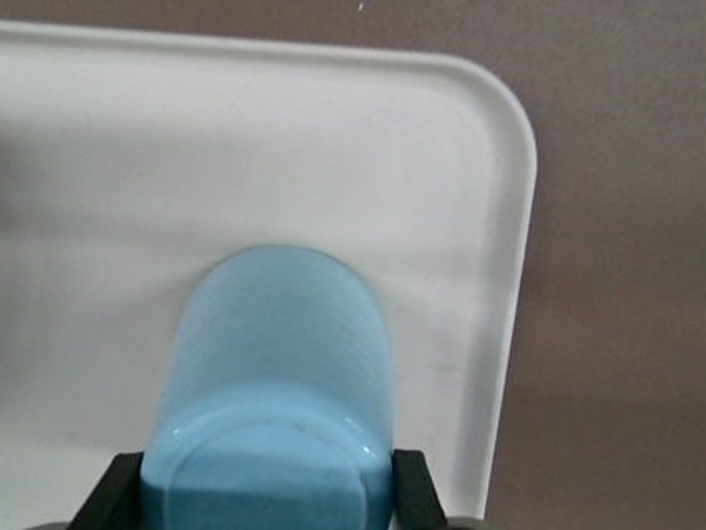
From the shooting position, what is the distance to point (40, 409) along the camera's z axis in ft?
0.709

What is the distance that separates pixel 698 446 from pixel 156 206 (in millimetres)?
209

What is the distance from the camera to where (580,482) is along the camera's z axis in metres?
0.242

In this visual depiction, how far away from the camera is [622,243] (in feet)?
0.722

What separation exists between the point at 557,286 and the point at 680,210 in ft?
0.155

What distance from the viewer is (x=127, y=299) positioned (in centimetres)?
20.9

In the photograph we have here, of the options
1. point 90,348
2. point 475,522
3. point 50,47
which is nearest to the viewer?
point 475,522

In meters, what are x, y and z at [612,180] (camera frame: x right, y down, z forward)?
(0.084, -0.028, 0.214)

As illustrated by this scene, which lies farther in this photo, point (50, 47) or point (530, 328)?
point (530, 328)

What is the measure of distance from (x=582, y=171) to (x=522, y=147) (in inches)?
0.90

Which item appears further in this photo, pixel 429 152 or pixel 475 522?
pixel 429 152

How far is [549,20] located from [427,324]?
104 millimetres

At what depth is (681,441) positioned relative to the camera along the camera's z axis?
0.242 meters

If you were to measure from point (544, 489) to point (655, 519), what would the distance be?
45 millimetres

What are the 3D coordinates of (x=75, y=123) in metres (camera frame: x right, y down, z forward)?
(-0.086, -0.044, 0.193)

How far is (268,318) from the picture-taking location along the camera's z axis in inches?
6.48

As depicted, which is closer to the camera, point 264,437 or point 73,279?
point 264,437

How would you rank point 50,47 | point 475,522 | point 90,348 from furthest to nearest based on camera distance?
point 90,348, point 50,47, point 475,522

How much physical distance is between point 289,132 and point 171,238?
51 millimetres

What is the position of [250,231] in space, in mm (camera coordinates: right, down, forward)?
(-33, -11, 207)

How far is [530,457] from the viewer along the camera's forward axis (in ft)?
0.781

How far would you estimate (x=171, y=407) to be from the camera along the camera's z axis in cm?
14.1

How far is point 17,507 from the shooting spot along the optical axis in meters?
0.224
